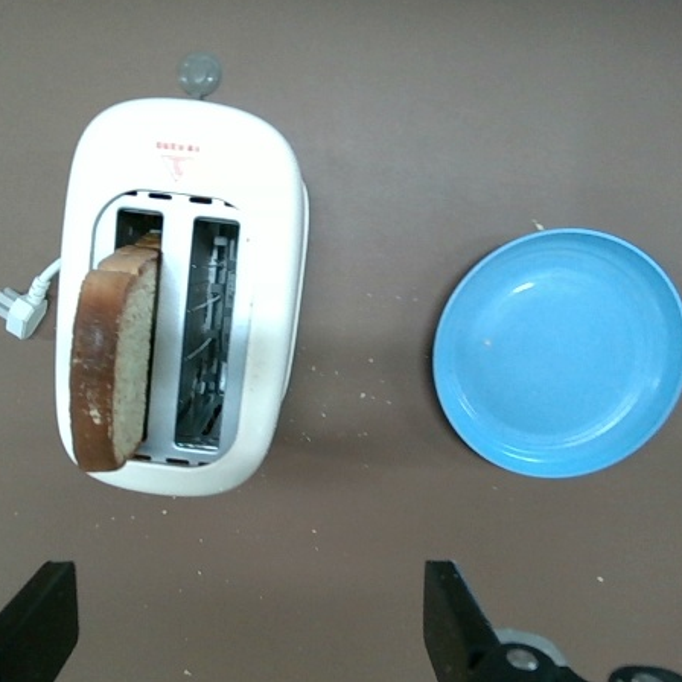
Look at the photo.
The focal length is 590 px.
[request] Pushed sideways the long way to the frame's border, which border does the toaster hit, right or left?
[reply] right
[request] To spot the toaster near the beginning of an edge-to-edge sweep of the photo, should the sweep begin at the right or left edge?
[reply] left
